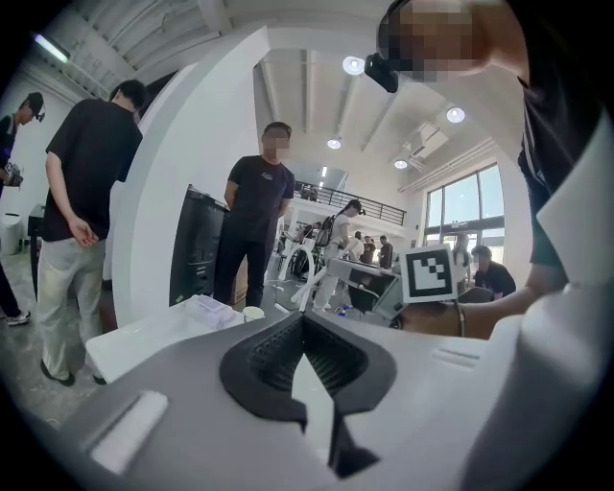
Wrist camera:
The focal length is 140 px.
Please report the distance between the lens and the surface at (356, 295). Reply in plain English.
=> It's roughly 0.20 metres from the lens.
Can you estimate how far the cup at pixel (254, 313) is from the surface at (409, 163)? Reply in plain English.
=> Estimated: 7.09 metres.
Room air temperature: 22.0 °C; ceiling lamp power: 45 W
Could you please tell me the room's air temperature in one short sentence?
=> The room's air temperature is 22.0 °C.
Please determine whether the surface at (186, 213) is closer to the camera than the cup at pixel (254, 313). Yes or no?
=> no
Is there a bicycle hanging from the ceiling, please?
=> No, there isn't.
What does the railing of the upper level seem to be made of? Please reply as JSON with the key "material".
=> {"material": "metal"}
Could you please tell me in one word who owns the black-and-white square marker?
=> Unknown
